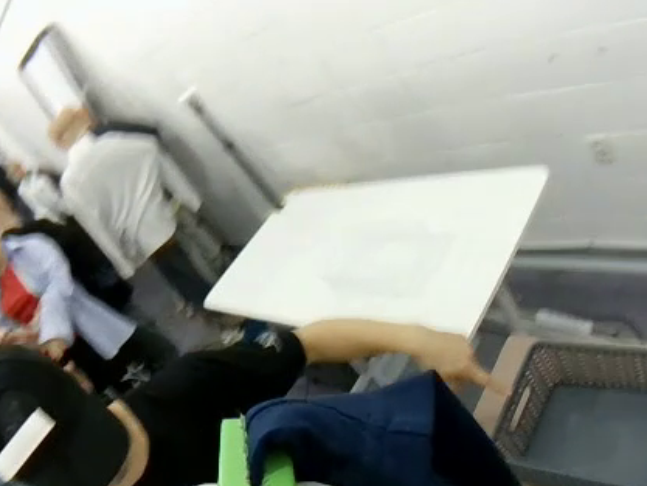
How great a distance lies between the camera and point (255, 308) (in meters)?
1.800

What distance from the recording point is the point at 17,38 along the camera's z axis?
3.531 m

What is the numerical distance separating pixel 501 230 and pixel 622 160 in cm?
78.7

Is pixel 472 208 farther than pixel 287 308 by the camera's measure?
No

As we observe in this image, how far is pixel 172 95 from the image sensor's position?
311.5 cm

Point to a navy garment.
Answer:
(410, 452)

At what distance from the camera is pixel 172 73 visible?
2.915 meters

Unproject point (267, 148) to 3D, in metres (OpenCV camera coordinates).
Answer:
(-0.301, -0.520, 3.048)

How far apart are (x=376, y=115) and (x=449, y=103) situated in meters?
0.392

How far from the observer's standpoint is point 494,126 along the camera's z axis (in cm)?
203.6

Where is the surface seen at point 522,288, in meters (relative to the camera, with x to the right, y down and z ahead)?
(0.886, 0.189, 2.399)

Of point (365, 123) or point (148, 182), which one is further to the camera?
point (148, 182)

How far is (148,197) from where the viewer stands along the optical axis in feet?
9.949

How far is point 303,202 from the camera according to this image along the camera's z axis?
7.017 ft

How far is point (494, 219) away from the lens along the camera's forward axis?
1.414 metres

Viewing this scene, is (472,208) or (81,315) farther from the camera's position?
(81,315)

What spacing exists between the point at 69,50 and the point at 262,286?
8.128 feet

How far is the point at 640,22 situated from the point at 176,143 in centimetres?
289.1
